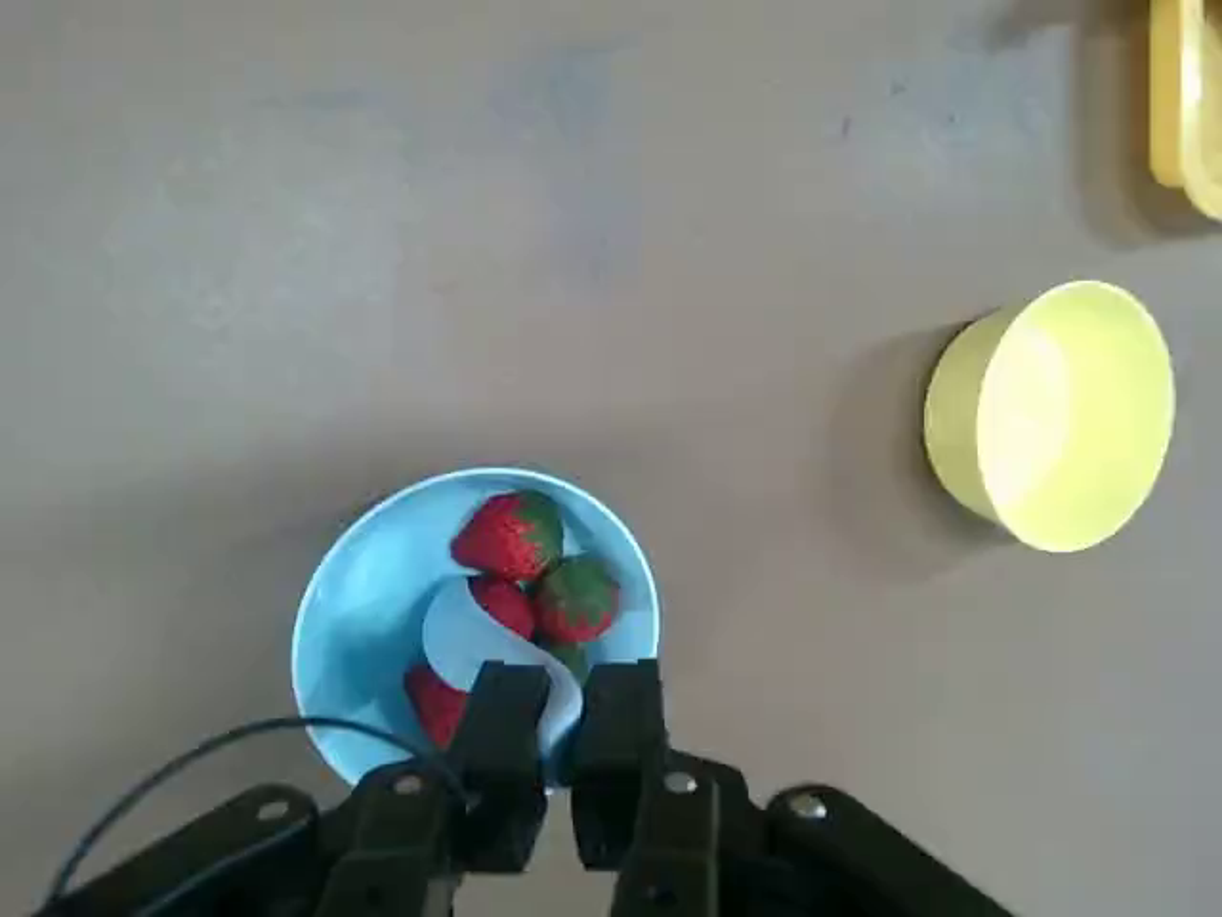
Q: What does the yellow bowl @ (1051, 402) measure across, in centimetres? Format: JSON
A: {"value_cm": 11.7}
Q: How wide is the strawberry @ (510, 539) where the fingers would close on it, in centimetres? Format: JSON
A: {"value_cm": 3.2}
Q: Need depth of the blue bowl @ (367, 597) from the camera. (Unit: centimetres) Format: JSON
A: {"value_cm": 25.8}
